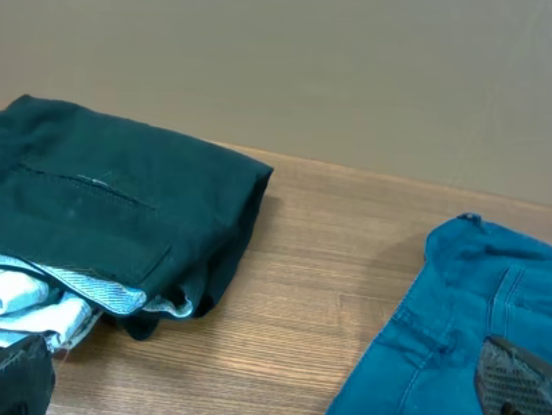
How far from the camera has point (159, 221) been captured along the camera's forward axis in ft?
1.021

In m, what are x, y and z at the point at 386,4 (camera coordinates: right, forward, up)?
(0.131, 0.516, 0.240)

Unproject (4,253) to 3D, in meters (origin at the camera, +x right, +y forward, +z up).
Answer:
(-0.161, 0.256, -0.027)

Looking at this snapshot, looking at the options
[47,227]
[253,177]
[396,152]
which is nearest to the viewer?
[47,227]

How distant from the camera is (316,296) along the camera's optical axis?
1.236ft

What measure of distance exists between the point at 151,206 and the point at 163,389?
130mm

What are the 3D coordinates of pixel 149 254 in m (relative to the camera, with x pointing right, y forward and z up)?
(-0.080, 0.275, -0.030)

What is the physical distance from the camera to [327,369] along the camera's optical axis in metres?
0.312

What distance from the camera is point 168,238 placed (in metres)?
0.294

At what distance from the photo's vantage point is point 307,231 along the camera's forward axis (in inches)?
18.13

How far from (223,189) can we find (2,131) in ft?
0.624

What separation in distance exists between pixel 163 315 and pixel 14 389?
20.1 centimetres

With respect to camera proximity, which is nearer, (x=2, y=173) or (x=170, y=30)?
(x=2, y=173)

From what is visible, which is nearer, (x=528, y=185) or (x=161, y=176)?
(x=161, y=176)

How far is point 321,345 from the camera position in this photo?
33.1 centimetres

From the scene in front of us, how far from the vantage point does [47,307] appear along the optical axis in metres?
0.245

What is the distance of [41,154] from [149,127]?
0.117 meters

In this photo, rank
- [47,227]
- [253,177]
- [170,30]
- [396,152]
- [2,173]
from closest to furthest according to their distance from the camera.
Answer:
[47,227]
[2,173]
[253,177]
[170,30]
[396,152]

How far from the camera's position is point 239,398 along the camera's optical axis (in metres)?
0.279

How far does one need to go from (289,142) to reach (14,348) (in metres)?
0.551

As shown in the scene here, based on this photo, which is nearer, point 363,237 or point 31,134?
point 31,134

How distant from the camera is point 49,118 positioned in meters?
0.404

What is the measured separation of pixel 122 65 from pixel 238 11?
170 mm
